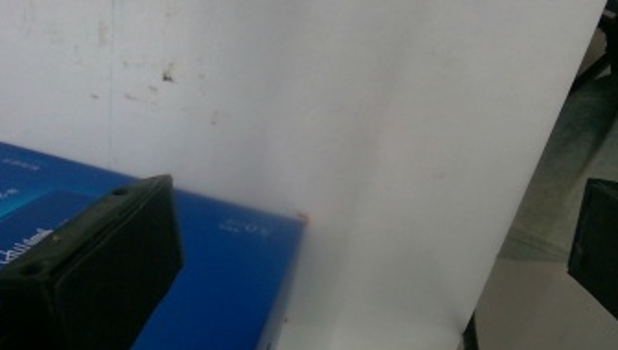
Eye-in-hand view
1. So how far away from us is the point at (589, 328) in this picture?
1.029 m
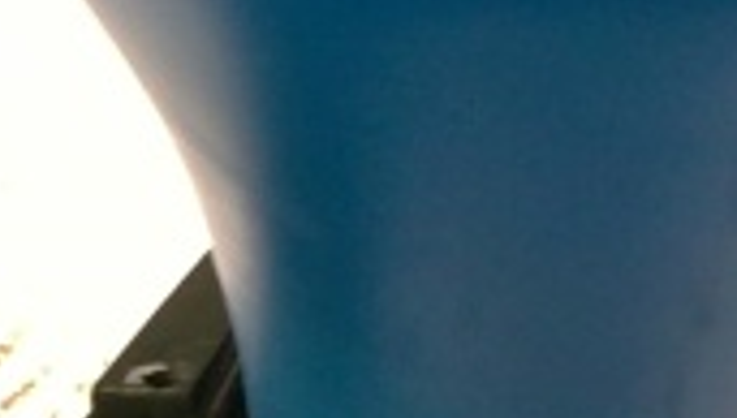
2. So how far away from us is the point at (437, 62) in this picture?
0.043 m
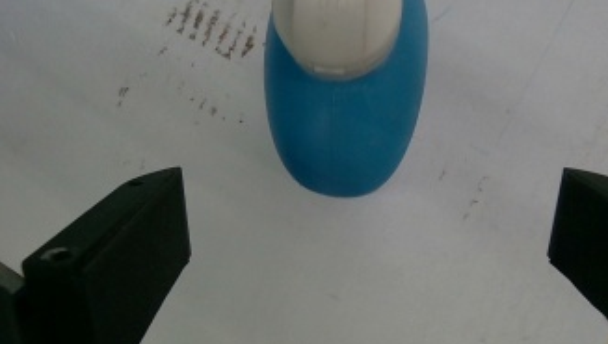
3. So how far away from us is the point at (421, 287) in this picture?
0.272 m
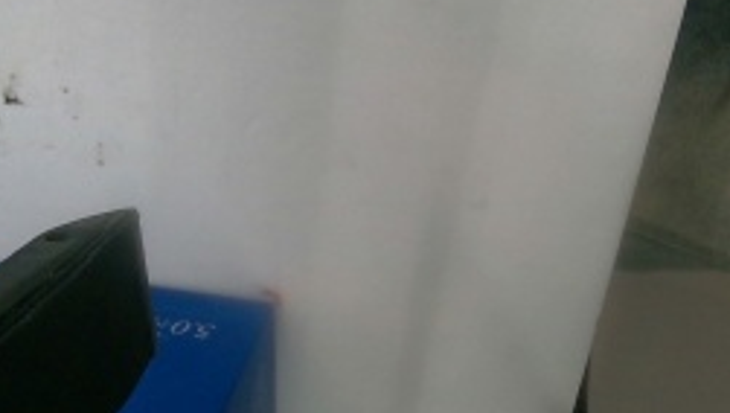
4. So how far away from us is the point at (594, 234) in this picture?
0.254 m
